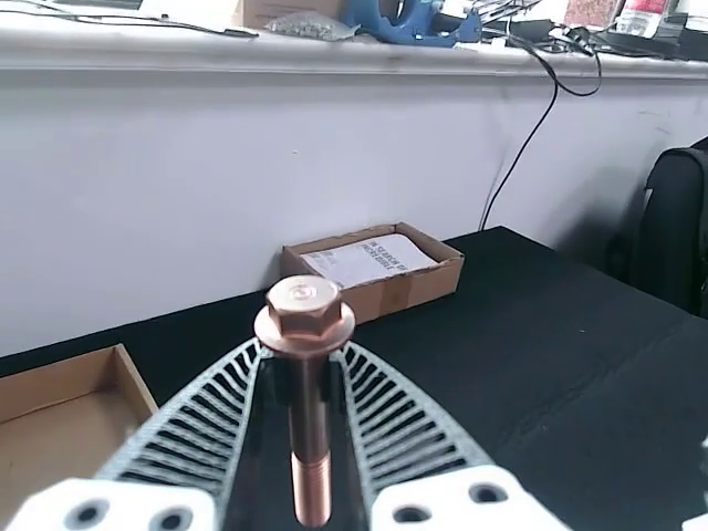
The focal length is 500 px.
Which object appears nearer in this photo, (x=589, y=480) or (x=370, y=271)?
(x=589, y=480)

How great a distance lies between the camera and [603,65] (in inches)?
29.60

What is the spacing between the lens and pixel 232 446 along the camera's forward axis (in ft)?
0.30

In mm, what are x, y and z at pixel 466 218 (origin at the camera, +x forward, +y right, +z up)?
(749, 170, 69)

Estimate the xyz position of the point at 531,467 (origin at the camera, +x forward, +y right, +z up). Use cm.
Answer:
(38.1, 13.5, -15.4)

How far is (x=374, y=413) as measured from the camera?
0.10m

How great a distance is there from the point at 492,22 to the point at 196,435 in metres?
0.68

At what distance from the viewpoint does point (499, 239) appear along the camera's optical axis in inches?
30.38

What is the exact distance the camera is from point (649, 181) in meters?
0.83

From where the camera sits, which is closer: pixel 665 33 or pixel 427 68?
pixel 427 68

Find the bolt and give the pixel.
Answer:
[306, 420]

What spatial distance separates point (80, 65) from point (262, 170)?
18.6 cm

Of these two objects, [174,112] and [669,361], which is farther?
[669,361]

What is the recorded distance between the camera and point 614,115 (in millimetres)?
893

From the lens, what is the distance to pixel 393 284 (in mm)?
523

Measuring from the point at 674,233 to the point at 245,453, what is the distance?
35.16 inches

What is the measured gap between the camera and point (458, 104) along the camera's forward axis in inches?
25.04

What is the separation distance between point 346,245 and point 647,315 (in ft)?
1.24
